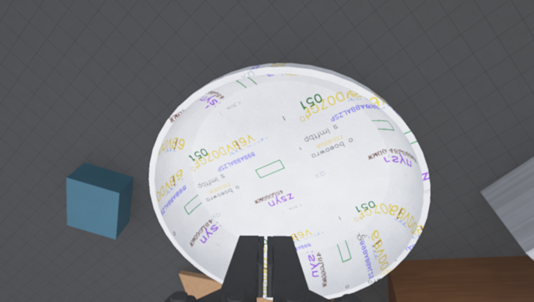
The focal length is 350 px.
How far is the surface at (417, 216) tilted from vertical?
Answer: 3°
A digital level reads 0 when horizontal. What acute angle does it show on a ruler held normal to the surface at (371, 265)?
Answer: 8°
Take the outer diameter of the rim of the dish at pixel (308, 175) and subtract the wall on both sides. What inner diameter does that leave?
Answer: 133 mm
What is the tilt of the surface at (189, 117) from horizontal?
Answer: 62°
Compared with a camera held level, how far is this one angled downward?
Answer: 62°
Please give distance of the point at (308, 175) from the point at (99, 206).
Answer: 125 mm
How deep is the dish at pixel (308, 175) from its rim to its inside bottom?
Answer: 27 mm
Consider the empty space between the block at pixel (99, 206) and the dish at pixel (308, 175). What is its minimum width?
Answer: 28 mm
